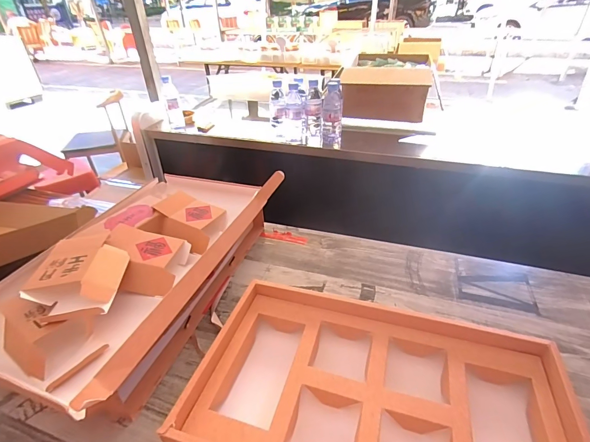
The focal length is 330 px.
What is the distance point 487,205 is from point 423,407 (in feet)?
2.839

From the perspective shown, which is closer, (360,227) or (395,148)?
(395,148)

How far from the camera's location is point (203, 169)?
2124 millimetres

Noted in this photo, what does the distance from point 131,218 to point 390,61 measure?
4.133 feet

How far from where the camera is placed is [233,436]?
40.5 centimetres

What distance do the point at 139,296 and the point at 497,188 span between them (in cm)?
107.1

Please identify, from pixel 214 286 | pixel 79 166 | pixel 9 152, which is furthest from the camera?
pixel 79 166

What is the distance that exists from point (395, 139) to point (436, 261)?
532 millimetres

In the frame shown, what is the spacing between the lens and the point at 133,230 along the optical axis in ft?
2.089

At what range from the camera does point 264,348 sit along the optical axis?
55.5 centimetres

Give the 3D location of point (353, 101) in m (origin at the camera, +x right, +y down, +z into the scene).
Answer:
(0.217, -0.442, 1.220)

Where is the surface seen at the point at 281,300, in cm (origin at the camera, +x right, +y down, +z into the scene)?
(-2.5, 14.5, 59.7)

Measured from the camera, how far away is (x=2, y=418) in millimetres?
472

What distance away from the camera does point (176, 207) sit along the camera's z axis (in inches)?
28.27

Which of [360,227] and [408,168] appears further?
[360,227]

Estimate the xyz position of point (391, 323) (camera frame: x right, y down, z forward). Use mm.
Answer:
(158, 169, 543)

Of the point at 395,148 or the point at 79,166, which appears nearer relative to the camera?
the point at 395,148

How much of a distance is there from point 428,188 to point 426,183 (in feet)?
0.059

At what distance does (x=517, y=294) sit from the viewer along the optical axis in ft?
2.100

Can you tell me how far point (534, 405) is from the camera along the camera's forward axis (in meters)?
0.443

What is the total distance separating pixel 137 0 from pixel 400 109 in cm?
199.0

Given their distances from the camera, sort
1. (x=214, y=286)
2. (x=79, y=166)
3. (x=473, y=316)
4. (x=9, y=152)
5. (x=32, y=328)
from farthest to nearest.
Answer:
(x=79, y=166)
(x=9, y=152)
(x=214, y=286)
(x=473, y=316)
(x=32, y=328)

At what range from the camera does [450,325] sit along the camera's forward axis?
523 mm
